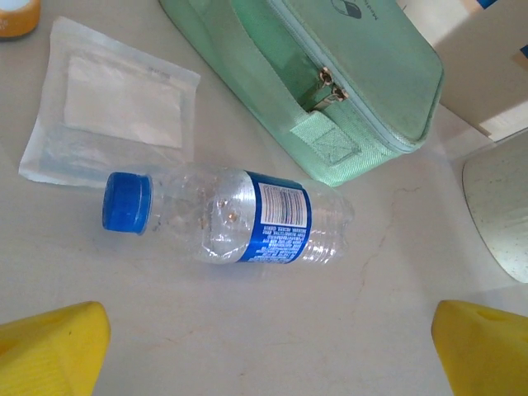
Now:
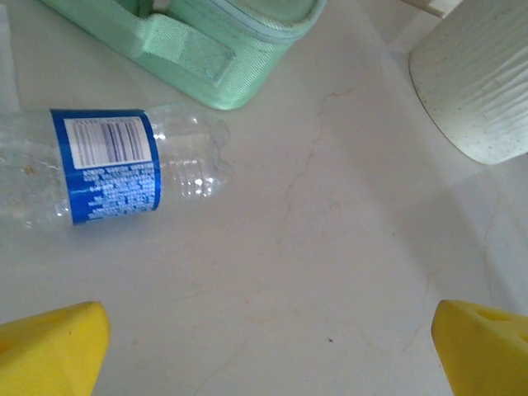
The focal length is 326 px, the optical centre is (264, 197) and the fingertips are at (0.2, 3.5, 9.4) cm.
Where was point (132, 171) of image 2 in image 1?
[292, 232]
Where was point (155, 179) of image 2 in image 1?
[303, 242]
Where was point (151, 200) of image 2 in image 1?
[291, 257]
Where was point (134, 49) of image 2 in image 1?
[286, 128]
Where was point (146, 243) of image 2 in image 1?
[259, 287]
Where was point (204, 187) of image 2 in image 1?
[327, 256]
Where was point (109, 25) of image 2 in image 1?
[275, 109]
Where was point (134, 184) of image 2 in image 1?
[289, 243]
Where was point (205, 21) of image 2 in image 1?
[347, 123]
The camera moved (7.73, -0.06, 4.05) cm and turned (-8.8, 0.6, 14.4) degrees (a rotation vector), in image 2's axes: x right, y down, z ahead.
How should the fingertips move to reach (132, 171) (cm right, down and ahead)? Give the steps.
In image 1: (292, 232)
Lens distortion: small
With the camera's turn undone = (292, 232) rotated by (8.8, -0.6, -14.4) degrees = (290, 175)
Parallax in x = 290 - 132 = 158 px
Pixels from centre = 290 - 264 = 26 px
Depth = (focal length · move right - pixels from centre · move ahead) / parallax = (326 · 7.73 - 26 · 4.05) / 158 = (2519.98 - 105.3) / 158 = 2414.68 / 158 = 15.3 cm
Right of the camera = (x - centre x) · depth / focal length = (132 - 264) · 15.3 / 326 = -6.2 cm
Down from the camera = (y - centre y) · depth / focal length = (171 - 197) · 15.3 / 326 = -1.2 cm
Offset = (right, down, depth) - fingertips = (-6.2, -1.2, 15.3) - (0.2, 3.5, 9.4) = (-6.4, -4.7, 5.9) cm
Between the fingers? no
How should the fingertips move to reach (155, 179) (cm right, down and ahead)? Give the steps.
In image 1: (303, 242)
Lens distortion: small
With the camera's turn undone = (303, 242) rotated by (8.8, -0.6, -14.4) degrees = (303, 182)
Parallax in x = 303 - 155 = 148 px
Pixels from centre = 303 - 264 = 39 px
Depth = (focal length · move right - pixels from centre · move ahead) / parallax = (326 · 7.73 - 39 · 4.05) / 148 = (2519.98 - 157.95) / 148 = 2362.03 / 148 = 16.0 cm
Right of the camera = (x - centre x) · depth / focal length = (155 - 264) · 16.0 / 326 = -5.3 cm
Down from the camera = (y - centre y) · depth / focal length = (179 - 197) · 16.0 / 326 = -0.9 cm
Offset = (right, down, depth) - fingertips = (-5.3, -0.9, 16.0) - (0.2, 3.5, 9.4) = (-5.5, -4.4, 6.6) cm
Between the fingers? no
